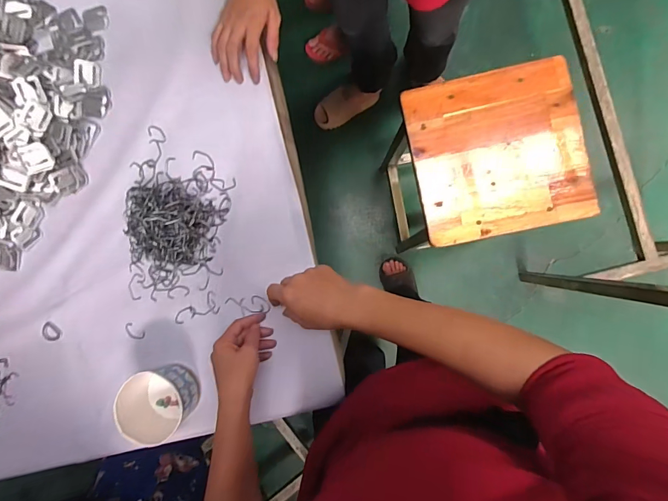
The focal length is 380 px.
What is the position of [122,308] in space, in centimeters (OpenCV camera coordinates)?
(-32.0, 8.8, 57.9)

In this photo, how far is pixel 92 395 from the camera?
58.2cm

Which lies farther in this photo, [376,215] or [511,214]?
[376,215]

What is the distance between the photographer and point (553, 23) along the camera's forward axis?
1.30m

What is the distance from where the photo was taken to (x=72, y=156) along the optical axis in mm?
580

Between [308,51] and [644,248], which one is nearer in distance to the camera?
[644,248]

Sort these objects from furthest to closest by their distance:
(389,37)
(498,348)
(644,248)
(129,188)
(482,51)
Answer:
1. (482,51)
2. (389,37)
3. (644,248)
4. (129,188)
5. (498,348)

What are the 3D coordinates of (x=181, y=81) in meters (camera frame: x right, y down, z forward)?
(-0.231, -0.257, 0.578)

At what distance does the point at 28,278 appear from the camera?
595 mm

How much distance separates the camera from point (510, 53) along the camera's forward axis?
134.3 cm

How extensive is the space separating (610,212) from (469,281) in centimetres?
49.4

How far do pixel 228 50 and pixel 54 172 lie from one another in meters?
0.32

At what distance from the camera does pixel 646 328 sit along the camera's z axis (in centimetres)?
130.0

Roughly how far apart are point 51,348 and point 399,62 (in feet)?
4.05

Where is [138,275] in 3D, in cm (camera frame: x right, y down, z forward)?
(-29.7, 3.8, 57.9)

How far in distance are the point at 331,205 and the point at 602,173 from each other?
91.2 cm

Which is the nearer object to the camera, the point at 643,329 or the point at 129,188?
the point at 129,188

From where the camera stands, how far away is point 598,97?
3.247 ft

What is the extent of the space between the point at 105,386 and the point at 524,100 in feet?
2.81

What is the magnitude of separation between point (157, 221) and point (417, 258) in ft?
3.21

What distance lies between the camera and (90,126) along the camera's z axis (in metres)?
0.59

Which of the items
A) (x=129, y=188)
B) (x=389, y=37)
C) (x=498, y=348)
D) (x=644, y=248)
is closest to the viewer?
(x=498, y=348)

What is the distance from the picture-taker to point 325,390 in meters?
0.55
